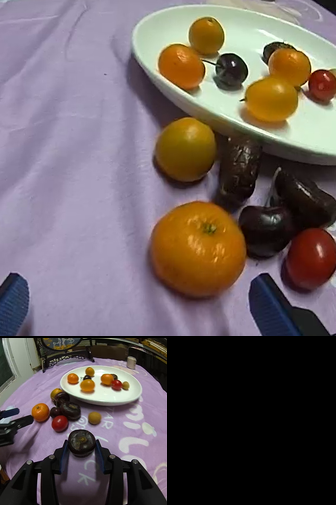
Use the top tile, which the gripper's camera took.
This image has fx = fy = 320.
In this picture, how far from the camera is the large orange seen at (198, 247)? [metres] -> That's 0.13 m.
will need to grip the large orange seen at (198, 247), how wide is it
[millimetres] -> It's about 44 mm across.
